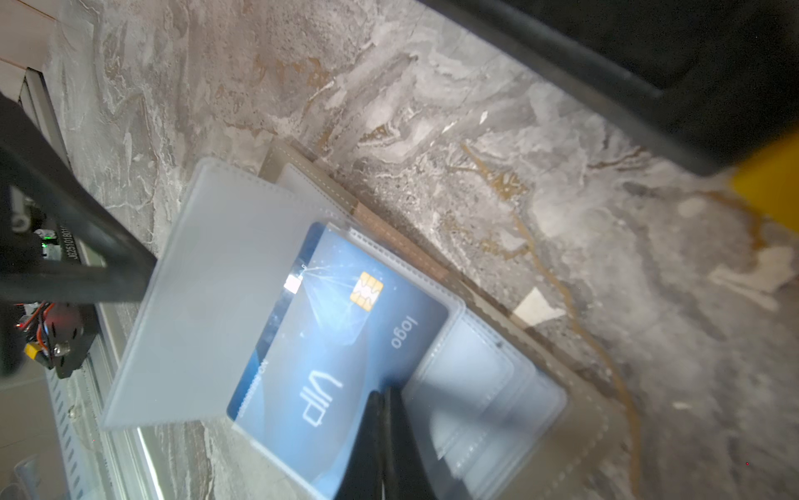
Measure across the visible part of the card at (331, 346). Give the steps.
Actual size ~ 8.4 cm
Edges: (266, 448), (384, 265)
Size in pixels = sqrt((384 - 266)**2 + (448 - 265)**2) = 218 px
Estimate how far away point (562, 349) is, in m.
0.081
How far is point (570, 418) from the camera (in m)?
0.074
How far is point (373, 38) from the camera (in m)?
0.117
